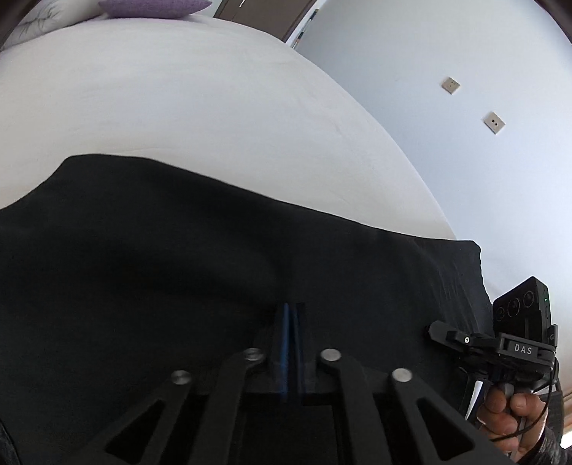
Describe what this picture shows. A large piece of black cloth is spread over a white bed-like surface, with a gripper in front, a hand at the right and a pale wall behind.
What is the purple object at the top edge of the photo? It looks like a pillow or cushion.
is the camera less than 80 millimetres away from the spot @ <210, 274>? nope
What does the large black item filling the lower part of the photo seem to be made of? It seems to be made of soft fabric.
